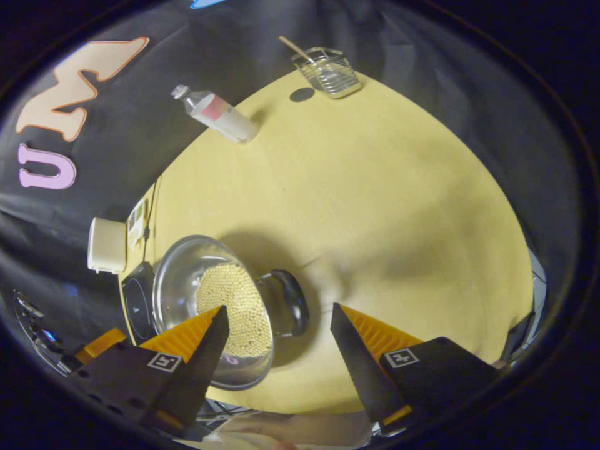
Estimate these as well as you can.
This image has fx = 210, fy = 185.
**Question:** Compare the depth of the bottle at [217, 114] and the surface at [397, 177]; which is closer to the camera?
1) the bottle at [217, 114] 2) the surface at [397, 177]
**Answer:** 2

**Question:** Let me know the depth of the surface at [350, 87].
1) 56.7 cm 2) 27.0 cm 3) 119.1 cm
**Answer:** 2

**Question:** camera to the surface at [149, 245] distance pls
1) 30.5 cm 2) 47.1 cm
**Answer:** 2

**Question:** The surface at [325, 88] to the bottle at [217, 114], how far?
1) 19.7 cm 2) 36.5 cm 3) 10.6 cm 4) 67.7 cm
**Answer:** 1

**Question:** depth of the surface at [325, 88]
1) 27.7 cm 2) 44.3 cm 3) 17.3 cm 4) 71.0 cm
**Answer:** 1

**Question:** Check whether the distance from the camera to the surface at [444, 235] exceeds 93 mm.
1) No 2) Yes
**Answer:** 2

